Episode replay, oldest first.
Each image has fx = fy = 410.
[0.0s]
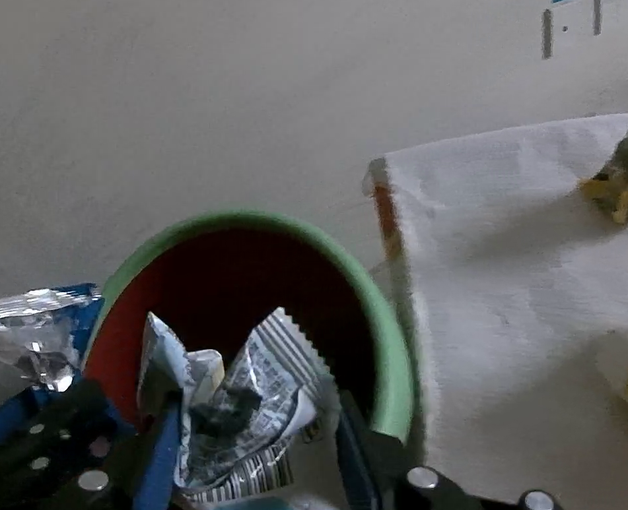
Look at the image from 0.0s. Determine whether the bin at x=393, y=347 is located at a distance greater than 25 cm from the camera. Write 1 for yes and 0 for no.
0
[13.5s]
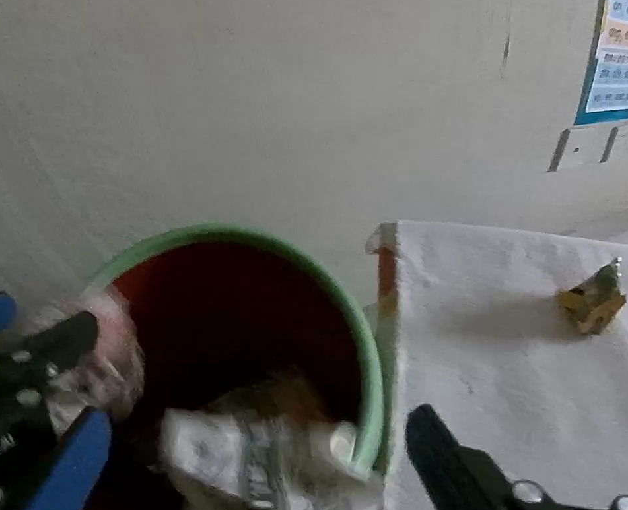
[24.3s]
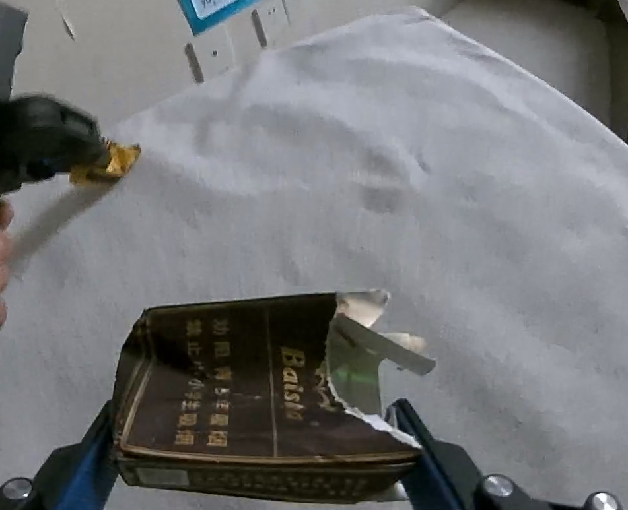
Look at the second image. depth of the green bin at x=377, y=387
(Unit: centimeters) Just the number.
21
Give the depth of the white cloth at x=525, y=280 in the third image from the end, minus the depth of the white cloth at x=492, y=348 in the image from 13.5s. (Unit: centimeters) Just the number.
-4
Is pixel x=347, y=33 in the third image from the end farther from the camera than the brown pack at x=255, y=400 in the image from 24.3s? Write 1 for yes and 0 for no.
1
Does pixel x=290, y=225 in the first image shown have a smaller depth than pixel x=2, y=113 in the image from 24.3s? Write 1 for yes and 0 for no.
0
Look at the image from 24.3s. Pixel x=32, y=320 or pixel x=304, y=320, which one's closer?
pixel x=304, y=320
